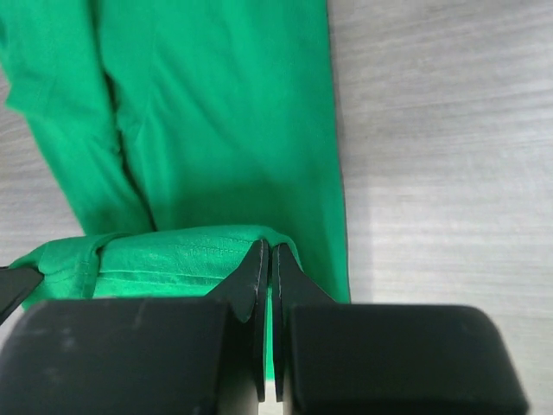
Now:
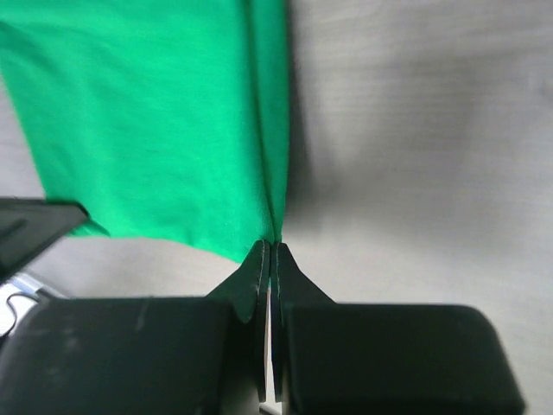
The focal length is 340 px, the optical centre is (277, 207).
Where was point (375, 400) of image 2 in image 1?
on the gripper
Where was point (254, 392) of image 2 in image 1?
on the gripper
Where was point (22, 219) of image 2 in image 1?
out of view
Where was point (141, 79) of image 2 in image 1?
hidden
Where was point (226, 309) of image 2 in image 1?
on the gripper
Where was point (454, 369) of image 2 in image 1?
on the gripper
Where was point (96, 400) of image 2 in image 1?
on the gripper
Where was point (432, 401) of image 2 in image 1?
on the gripper
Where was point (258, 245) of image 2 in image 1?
on the gripper
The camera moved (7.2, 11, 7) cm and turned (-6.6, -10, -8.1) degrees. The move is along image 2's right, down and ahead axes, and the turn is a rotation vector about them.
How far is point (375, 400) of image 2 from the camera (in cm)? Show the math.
Match in image 1: it moves with the camera, so can't triangulate
Depth ≈ 2.9 cm
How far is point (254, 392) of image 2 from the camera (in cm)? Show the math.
Match in image 1: it moves with the camera, so can't triangulate
Depth ≈ 7.2 cm
